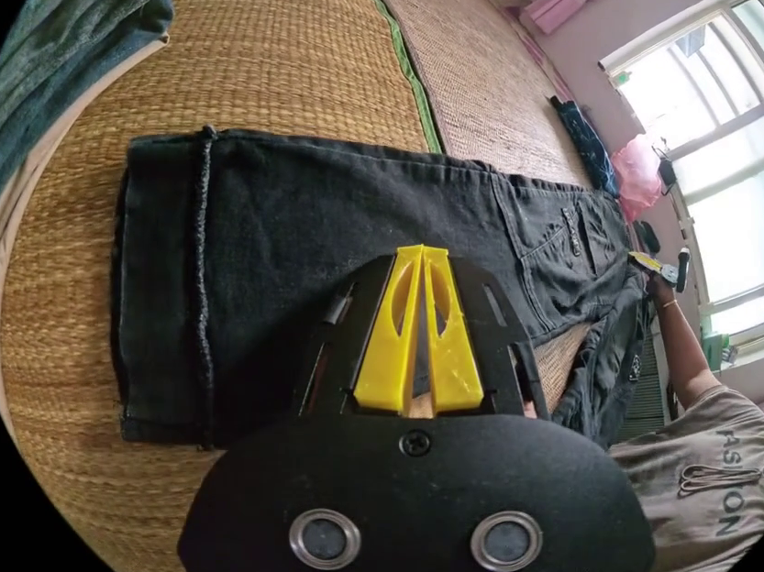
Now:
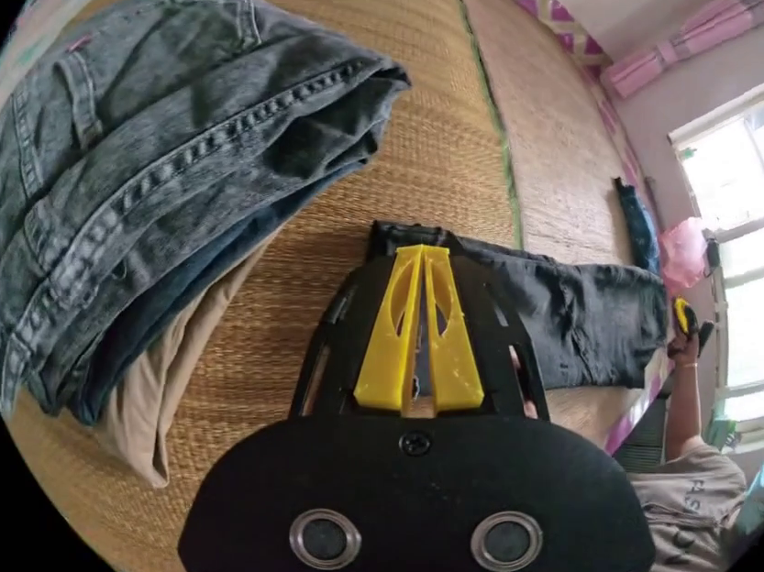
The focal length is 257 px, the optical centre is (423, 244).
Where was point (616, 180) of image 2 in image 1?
[552, 98]
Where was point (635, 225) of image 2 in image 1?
[582, 139]
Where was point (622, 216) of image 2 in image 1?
[565, 132]
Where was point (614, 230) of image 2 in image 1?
[559, 142]
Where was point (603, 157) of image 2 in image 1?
[533, 77]
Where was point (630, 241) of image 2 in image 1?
[580, 156]
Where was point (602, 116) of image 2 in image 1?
[526, 47]
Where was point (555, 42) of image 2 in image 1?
out of view
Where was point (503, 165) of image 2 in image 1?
[397, 51]
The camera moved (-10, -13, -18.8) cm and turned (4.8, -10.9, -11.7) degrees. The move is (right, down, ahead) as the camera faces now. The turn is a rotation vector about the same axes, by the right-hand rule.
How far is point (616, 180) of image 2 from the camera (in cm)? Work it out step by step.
Same point in image 1: (552, 98)
Lens distortion: too large to triangulate
Depth ≈ 120.8 cm
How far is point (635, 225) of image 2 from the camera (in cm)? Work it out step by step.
Same point in image 1: (582, 139)
Lens distortion: too large to triangulate
Depth ≈ 105.4 cm
